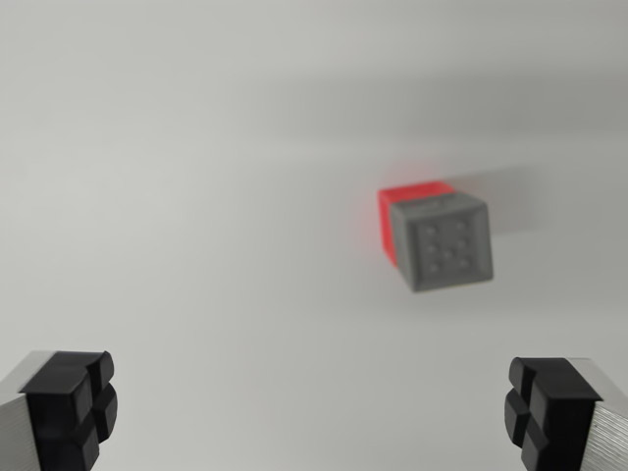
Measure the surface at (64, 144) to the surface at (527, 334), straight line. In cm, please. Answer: 43.2 centimeters.
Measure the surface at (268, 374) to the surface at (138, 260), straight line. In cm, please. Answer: 15.4 centimeters.
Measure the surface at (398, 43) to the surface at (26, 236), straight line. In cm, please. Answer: 34.5 centimeters.
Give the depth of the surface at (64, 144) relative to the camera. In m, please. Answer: 0.404 meters.
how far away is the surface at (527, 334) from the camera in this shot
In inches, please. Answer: 18.0 inches.
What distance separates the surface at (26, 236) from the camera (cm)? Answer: 41.8 centimeters.
